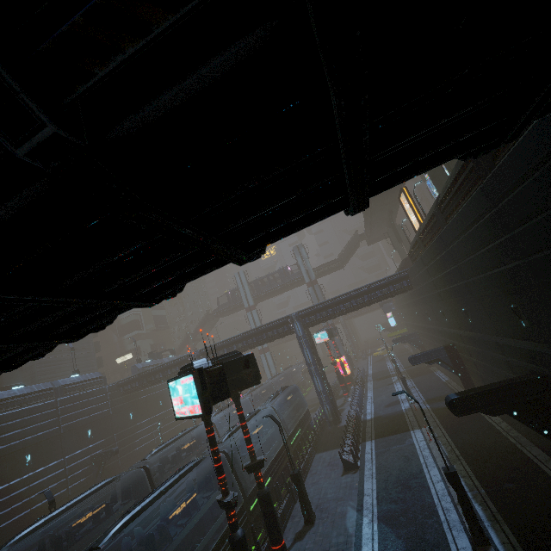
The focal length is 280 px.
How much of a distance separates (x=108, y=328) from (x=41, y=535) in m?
66.9

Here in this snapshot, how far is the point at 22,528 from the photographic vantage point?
2427 cm

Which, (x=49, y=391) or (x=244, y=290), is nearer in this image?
(x=49, y=391)

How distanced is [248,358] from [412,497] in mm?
11148

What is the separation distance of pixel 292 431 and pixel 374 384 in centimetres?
1960

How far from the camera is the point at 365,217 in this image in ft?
147

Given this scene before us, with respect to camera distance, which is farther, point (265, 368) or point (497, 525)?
point (265, 368)

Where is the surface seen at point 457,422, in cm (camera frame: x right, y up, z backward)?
(1315, -1060, -1989)

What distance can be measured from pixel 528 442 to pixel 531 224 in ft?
46.8

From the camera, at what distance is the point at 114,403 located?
36125mm

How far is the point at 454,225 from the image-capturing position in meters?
12.7

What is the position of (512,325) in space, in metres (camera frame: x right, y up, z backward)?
(10.13, -2.15, -11.77)

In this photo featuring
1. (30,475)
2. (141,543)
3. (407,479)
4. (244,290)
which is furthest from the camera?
(244,290)

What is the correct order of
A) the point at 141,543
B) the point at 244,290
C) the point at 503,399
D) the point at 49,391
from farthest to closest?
1. the point at 244,290
2. the point at 49,391
3. the point at 141,543
4. the point at 503,399

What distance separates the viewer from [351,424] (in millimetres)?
25078

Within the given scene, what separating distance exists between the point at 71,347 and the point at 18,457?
544 inches

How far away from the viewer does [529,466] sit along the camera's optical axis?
43.3 feet

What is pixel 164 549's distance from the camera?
11.0 m

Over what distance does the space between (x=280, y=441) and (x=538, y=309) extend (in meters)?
20.3

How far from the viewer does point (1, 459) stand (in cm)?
2472

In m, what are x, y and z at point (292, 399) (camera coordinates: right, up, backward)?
(1.81, -13.38, -29.62)

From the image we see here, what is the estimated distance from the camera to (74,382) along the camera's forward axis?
33125 mm

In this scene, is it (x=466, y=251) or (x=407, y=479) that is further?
(x=407, y=479)
